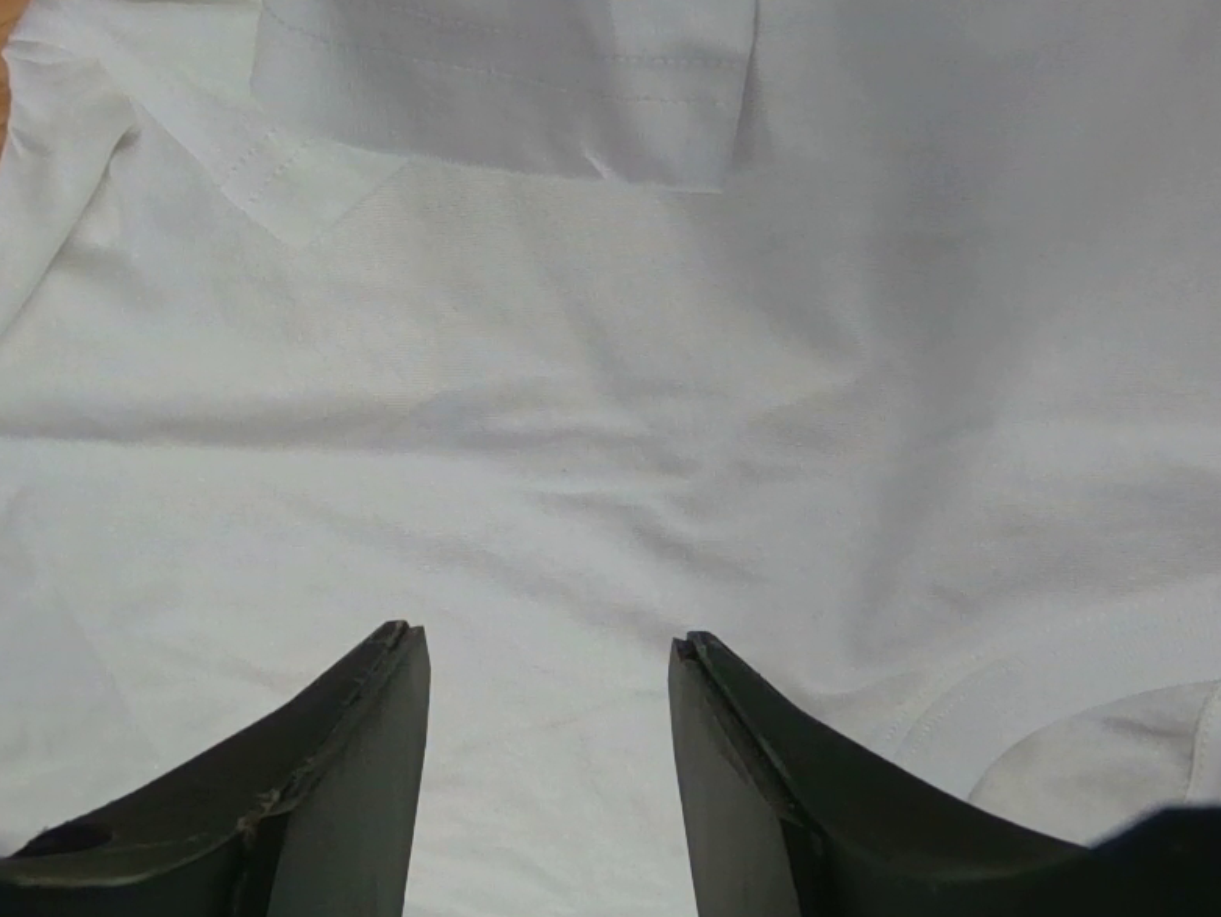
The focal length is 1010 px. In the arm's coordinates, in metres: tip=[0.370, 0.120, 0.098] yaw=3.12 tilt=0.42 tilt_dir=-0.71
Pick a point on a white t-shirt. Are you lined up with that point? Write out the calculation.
White t-shirt: pixel (792, 310)
Spot straight below the gripper: (673, 391)
Gap right in the image: about 0.022 m
Gap up in the image: about 0.021 m
Image right, in the arm's axes = (cos(yaw), sin(yaw)) = (cos(3.12), sin(3.12)) = (-1.000, 0.022)
Image up, in the arm's axes = (-sin(yaw), cos(yaw)) = (-0.022, -1.000)
Move = gap right * image right + gap up * image up = 0.022 * (-1.000, 0.022) + 0.021 * (-0.022, -1.000) = (-0.022, -0.021) m
Target = tip + move = (0.370, 0.120) + (-0.022, -0.021) = (0.348, 0.099) m
Distance to move = sqrt((-0.022)^2 + (-0.021)^2) = 0.030 m
Lined up (within 0.02 m)? 0.030 >= 0.02, so no
